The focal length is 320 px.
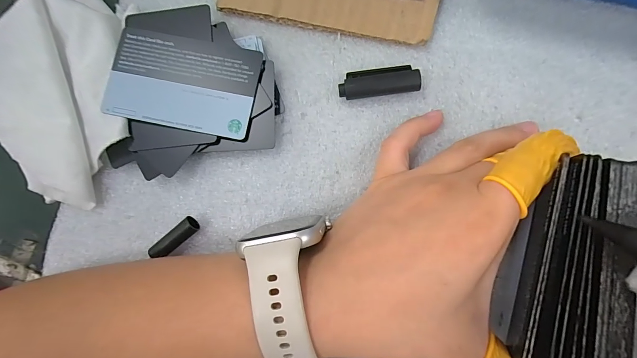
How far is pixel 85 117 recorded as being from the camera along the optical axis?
0.621ft

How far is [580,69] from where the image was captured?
0.590 feet

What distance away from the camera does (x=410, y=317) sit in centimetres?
12.3

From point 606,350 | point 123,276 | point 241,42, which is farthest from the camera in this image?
point 241,42

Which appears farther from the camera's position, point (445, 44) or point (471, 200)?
point (445, 44)

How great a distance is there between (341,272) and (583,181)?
3.90 inches

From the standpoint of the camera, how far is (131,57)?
7.26 inches

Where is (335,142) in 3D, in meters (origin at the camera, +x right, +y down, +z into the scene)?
(0.010, -0.021, 0.187)

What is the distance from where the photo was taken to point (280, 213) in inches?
7.26

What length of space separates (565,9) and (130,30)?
9.93 inches

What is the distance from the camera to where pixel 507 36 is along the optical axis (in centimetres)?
18.6

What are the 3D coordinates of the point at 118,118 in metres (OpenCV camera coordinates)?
(-0.112, -0.034, 0.181)

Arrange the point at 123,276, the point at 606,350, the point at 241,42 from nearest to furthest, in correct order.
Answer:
the point at 606,350 < the point at 123,276 < the point at 241,42

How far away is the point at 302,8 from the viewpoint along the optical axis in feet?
0.63

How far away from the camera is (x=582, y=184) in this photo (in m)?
0.12

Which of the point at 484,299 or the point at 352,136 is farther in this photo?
the point at 352,136

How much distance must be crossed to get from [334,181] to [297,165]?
0.02 meters

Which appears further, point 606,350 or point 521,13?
point 521,13

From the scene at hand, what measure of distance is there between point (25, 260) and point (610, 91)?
34.9 cm

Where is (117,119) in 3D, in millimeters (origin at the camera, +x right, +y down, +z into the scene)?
(-113, -33, 181)

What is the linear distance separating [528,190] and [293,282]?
9.9 cm

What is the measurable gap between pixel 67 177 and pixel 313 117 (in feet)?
0.47

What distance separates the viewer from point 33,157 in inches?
7.37
